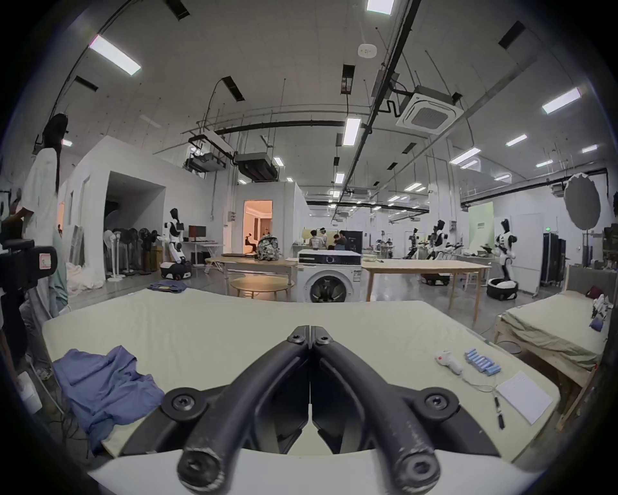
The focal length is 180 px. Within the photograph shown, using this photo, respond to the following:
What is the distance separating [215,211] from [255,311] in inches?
241.95

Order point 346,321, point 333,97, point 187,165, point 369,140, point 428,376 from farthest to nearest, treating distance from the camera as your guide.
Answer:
point 369,140
point 187,165
point 333,97
point 346,321
point 428,376

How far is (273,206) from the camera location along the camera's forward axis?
6.66 meters

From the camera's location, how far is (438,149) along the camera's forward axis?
522.0 centimetres

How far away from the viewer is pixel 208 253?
557.4 cm

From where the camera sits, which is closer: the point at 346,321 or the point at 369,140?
the point at 346,321

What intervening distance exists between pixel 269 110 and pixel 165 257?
218.96 inches

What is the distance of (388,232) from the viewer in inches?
312.01

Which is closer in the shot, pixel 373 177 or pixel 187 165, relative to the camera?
pixel 187 165

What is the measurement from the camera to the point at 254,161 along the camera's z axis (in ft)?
16.83

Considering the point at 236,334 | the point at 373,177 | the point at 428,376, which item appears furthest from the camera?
the point at 373,177

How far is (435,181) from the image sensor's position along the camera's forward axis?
548.6 centimetres

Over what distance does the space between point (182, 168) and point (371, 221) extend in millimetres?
8078

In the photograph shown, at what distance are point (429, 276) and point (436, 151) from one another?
506.9cm

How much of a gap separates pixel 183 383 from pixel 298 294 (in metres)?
1.36

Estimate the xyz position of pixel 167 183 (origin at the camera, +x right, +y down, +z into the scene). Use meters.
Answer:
(-4.104, -1.846, 4.053)

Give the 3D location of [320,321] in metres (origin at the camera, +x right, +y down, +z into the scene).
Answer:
(0.058, 0.374, 0.876)

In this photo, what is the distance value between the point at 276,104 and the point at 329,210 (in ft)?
17.12

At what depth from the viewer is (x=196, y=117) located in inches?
185.14

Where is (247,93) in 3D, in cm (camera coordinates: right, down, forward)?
(-186.0, -465.4, 402.6)

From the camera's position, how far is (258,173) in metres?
5.85

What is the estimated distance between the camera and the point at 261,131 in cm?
628.5
